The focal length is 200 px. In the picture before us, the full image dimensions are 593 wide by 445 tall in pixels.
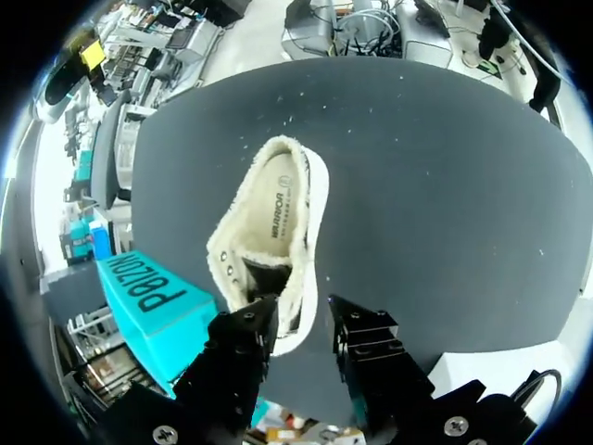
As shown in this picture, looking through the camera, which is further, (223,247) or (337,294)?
(337,294)

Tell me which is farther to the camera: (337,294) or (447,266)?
(337,294)

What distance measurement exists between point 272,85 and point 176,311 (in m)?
0.37

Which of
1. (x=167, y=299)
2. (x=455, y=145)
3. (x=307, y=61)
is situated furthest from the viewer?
(x=167, y=299)

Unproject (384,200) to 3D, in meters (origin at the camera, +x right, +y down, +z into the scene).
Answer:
(0.085, -0.029, 0.192)

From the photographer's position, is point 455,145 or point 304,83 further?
point 304,83

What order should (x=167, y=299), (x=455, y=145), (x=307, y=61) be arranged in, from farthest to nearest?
(x=167, y=299), (x=307, y=61), (x=455, y=145)

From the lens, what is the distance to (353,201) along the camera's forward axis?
0.20 meters

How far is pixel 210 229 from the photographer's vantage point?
0.29 m

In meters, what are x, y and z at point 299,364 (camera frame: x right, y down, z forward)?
(-0.005, 0.227, 0.269)

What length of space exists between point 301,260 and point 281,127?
171mm

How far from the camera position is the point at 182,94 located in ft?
4.11

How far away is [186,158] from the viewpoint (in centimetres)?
29.6

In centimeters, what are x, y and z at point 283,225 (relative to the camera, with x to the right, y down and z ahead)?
(-2.0, -0.3, 20.4)

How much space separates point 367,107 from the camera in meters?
0.18

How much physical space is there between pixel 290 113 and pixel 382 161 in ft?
0.41

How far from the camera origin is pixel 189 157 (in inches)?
11.50

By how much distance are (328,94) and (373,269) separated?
0.21m

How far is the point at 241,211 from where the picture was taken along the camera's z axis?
18.2 cm

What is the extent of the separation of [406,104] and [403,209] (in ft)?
0.39

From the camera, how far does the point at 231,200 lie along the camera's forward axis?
10.47 inches

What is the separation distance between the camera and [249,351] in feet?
0.21

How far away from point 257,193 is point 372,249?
136mm
